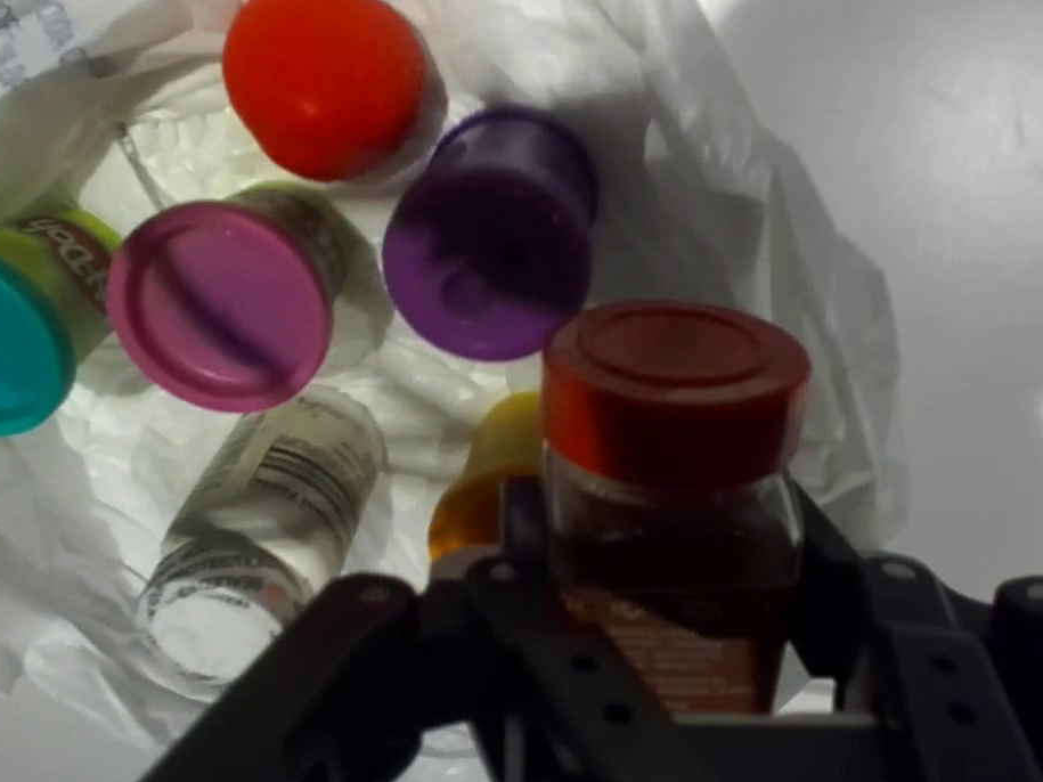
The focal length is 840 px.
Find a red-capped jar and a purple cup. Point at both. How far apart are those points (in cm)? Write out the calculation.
Red-capped jar: at (673, 422), depth ≈ 12.4 cm
Purple cup: at (490, 255), depth ≈ 17.5 cm
Offset across the image ≈ 4.4 cm
Depth offset = 17.5 - 12.4 = 5.1 cm
Straight-line distance = √(offset across the image² + depth offset²) = √(4.4² + 5.1²) = 6.7 cm
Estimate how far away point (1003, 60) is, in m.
0.199
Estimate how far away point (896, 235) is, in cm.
22.4
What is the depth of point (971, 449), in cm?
25.5
